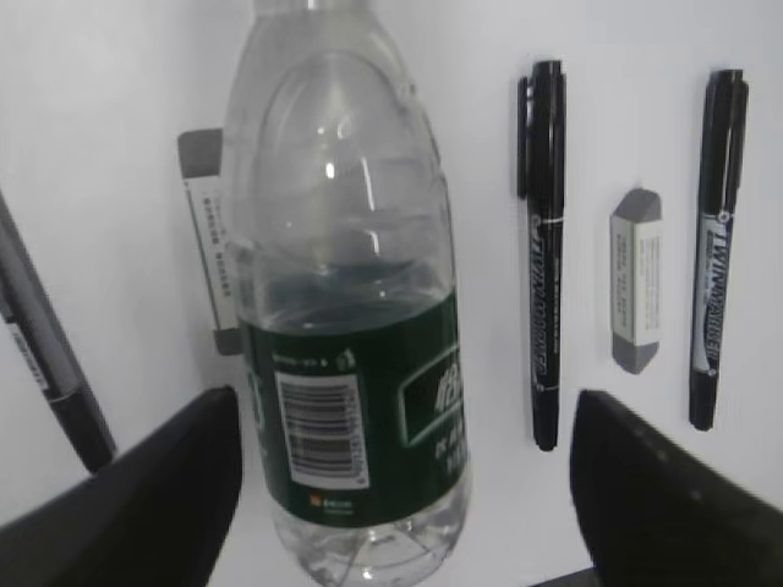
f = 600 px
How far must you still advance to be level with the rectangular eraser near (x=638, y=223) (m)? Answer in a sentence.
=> Projected onto the approach axis, the distance from the fingertips to the rectangular eraser near (x=638, y=223) comes to 0.099 m.
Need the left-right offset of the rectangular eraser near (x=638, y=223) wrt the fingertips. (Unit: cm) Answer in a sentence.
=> The left/right displacement of the rectangular eraser near (x=638, y=223) relative to the tool tip is 8.0 cm to the right.
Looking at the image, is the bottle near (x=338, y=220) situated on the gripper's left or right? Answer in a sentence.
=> To grasp the bottle near (x=338, y=220), the jaws have to slide left.
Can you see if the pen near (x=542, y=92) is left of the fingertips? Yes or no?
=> No.
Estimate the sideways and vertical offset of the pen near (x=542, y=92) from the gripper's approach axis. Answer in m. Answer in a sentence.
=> To center the pen near (x=542, y=92) on the tool axis, the gripper moves 0.044 m to the right and 0.061 m up.
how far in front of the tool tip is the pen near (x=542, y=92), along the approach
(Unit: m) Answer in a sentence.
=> Ignoring sideways offset, the pen near (x=542, y=92) is ahead of the fingertips along the gripper's axis by 0.097 m.
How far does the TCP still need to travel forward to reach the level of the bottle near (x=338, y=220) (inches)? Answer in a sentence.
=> The forward offset of the bottle near (x=338, y=220) from the gripper's fingertips along the gripper's axis is 1.6 in.
